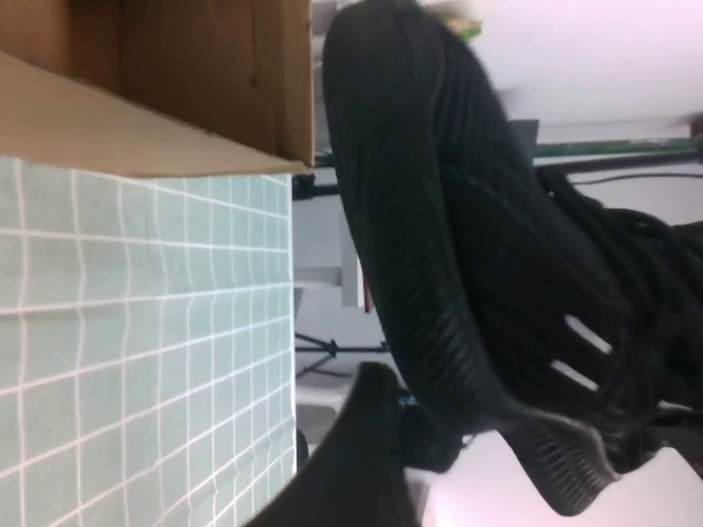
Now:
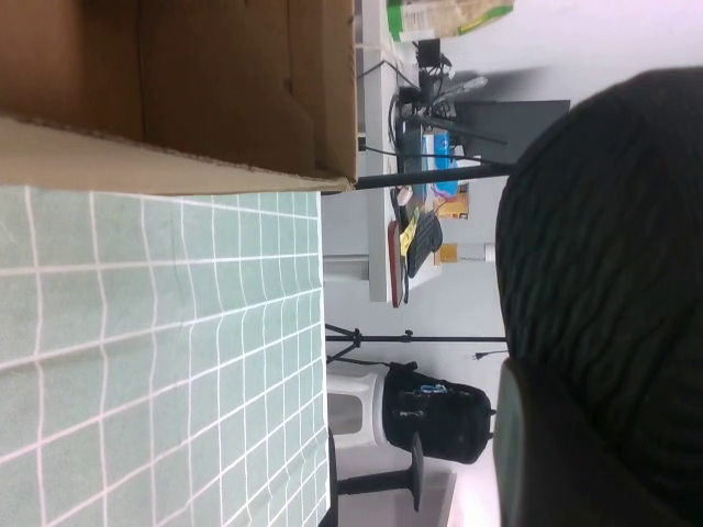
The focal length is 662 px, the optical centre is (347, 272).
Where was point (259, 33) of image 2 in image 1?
[228, 34]
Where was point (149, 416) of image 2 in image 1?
[122, 379]
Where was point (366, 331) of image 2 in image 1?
[342, 342]
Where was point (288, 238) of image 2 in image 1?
[258, 233]
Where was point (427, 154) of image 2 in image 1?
hidden
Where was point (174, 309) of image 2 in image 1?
[146, 284]
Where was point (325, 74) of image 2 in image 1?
[285, 71]
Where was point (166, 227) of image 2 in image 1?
[141, 209]
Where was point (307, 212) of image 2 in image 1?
[277, 210]
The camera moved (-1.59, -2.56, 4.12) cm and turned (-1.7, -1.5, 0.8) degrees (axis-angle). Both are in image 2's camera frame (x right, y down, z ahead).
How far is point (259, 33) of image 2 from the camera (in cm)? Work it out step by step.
Match in image 1: (228, 34)
Lens distortion: small
With the camera's turn undone = (228, 34) rotated by (1.7, 1.5, -0.8) degrees = (241, 14)
Shift in y = 14 - 33 = -19 px
Pixels from centre = 14 - 272 = -258 px
Depth = (focal length * move down - pixels from centre * move ahead) / shift = (662 * (-2.56) - (-258) * 4.12) / (-19) = (-1694.72 - (-1062.96)) / (-19) = -631.76 / (-19) = 33.3 cm
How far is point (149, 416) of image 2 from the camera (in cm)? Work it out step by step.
Match in image 1: (122, 379)
Lens distortion: small
With the camera's turn undone = (122, 379) rotated by (1.7, 1.5, -0.8) degrees = (143, 361)
Shift in y = 361 - 416 = -55 px
Pixels from centre = 361 - 272 = 89 px
Depth = (focal length * move down - pixels from centre * move ahead) / shift = (662 * (-2.56) - 89 * 4.12) / (-55) = (-1694.72 - 366.68) / (-55) = -2061.4 / (-55) = 37.5 cm
